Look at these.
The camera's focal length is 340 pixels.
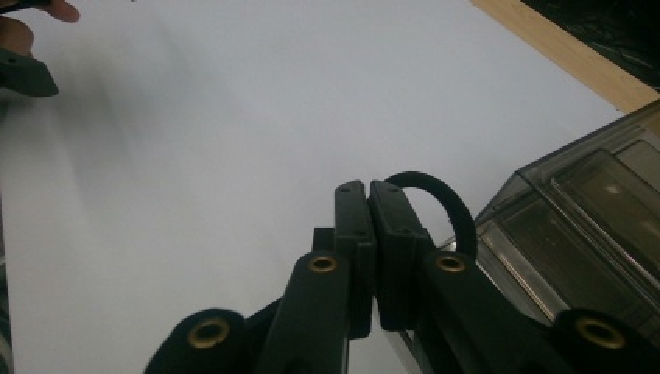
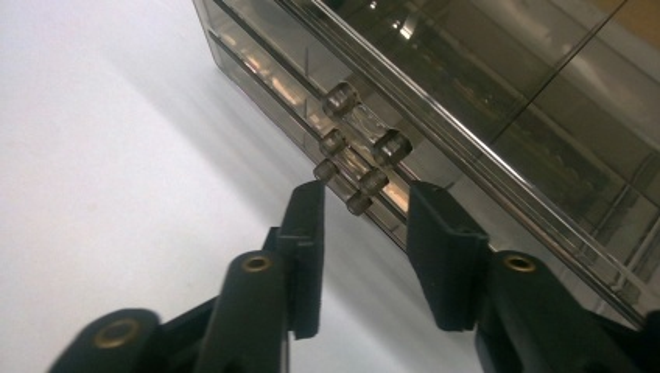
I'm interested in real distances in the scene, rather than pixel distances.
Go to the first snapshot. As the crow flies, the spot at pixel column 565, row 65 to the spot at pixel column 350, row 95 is 250 millimeters.
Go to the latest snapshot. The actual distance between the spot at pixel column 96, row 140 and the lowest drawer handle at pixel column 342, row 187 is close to 149 millimeters.
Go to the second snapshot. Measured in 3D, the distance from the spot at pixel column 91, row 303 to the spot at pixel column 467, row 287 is 185 millimeters.
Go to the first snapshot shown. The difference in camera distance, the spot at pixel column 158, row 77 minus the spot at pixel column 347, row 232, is 242 millimeters.
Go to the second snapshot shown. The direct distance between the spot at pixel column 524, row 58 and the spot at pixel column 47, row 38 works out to 315 millimeters.
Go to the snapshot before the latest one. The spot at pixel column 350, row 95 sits 320 millimeters from the camera.
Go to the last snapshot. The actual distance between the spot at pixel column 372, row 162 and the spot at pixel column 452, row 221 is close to 62 millimeters.
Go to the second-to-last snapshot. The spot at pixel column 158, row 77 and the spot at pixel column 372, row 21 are 240 millimeters apart.
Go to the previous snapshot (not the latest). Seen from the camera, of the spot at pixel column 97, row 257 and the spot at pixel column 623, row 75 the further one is the spot at pixel column 623, row 75.
